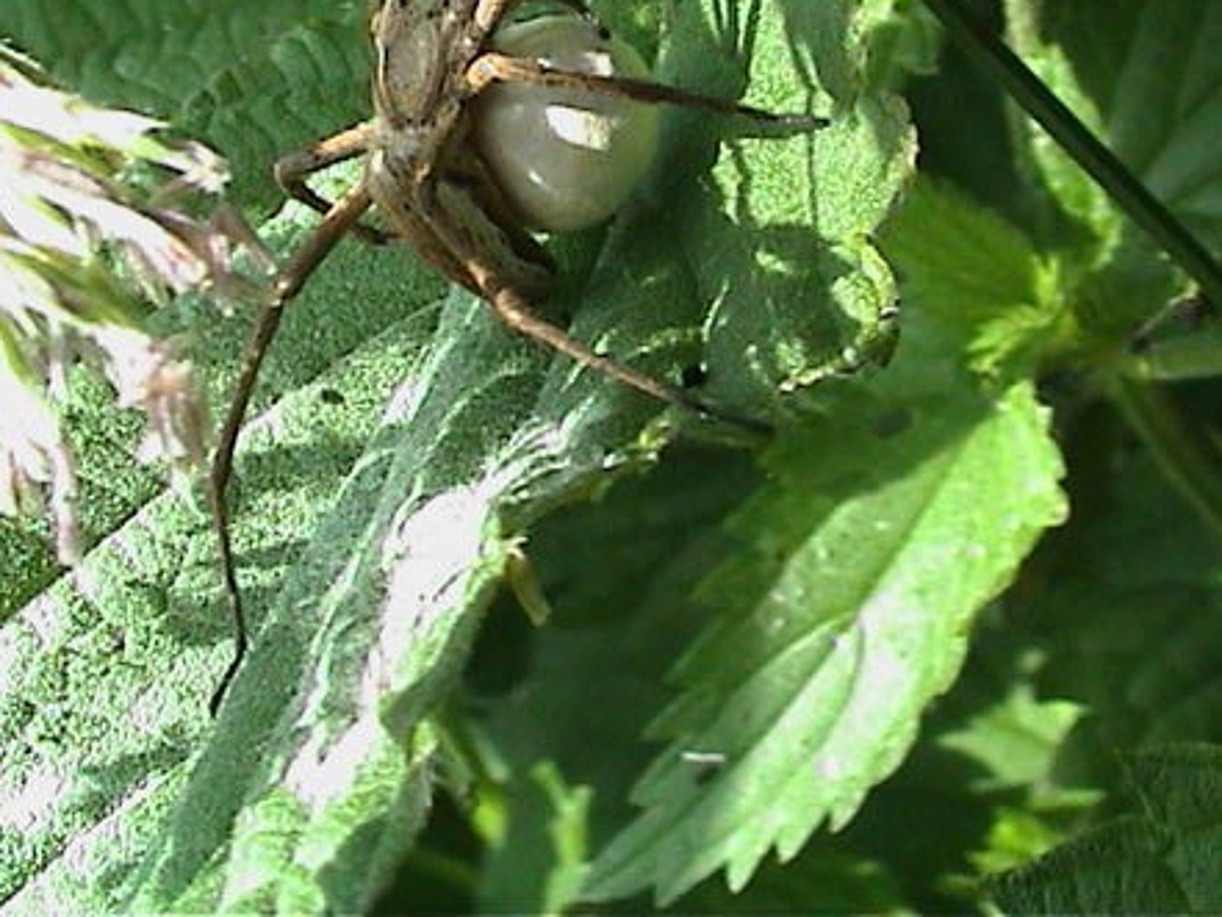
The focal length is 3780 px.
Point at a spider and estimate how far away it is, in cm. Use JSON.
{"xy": [491, 126], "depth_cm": 17.7}
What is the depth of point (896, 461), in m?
0.213
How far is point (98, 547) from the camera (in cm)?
18.9
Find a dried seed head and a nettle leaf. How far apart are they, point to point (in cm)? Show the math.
Dried seed head: at (48, 264), depth ≈ 16.5 cm
Nettle leaf: at (835, 619), depth ≈ 20.9 cm
Difference in the image plane ≈ 4.2 cm
Depth difference = 20.9 - 16.5 = 4.4 cm
Distance = sqrt(difference in the image plane^2 + depth difference^2) = sqrt(4.2^2 + 4.4^2) = 6.1 cm
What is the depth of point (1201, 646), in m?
0.252
